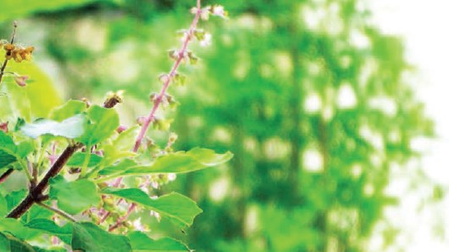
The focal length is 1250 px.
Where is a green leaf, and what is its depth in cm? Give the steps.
Pixel: (170, 163)
Endpoints: (100, 171), (232, 154)
Apparent span = √((232 - 100)² + (171 - 154)²) = 133 px
Physical span ≈ 4.1 cm
Distance = focal length × physical span / apparent span = 1250 × 4.1 / 133 = 38.5 cm
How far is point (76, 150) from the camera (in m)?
0.401
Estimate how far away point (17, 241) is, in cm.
40.1
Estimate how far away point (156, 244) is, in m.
0.411
